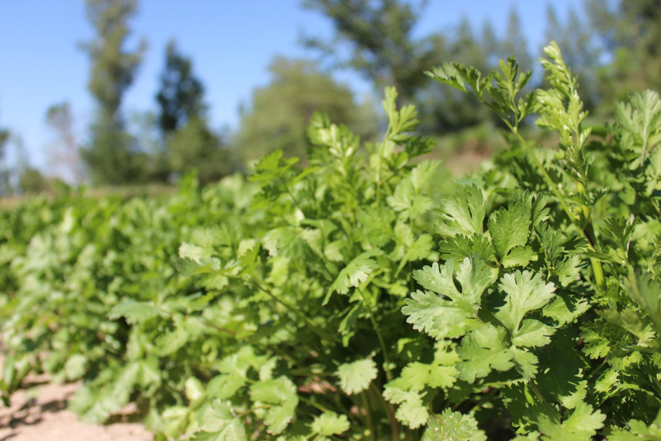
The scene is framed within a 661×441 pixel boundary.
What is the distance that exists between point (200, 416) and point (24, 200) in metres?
5.53

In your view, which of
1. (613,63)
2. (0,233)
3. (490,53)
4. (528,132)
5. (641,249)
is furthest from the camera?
(490,53)

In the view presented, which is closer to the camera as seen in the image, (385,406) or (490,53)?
(385,406)

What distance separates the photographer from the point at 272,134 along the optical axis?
147ft

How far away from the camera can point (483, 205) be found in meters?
1.02

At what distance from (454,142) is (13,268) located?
29.2 m

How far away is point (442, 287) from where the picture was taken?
36.7 inches

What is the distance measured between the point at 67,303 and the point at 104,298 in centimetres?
19

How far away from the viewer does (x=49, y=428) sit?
7.54 ft

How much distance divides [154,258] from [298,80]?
46.0m

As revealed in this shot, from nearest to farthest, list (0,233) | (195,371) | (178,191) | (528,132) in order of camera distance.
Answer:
(195,371) < (178,191) < (0,233) < (528,132)

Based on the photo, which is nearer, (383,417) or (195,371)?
(383,417)

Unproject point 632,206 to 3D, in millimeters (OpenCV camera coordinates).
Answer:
(935, -44, 1440)

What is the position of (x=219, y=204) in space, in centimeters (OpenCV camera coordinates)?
(-68, -10, 283)

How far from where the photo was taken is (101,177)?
36.2 m

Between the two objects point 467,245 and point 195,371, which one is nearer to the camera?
point 467,245

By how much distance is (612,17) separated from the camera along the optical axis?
4631 cm

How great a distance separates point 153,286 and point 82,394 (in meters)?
0.62

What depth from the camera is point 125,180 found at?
36688mm

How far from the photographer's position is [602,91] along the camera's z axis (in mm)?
38875

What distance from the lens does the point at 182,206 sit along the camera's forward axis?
96.8 inches

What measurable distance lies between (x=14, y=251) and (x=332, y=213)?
3.06m

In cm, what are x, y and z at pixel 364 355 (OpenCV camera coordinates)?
(10, 41, 143)
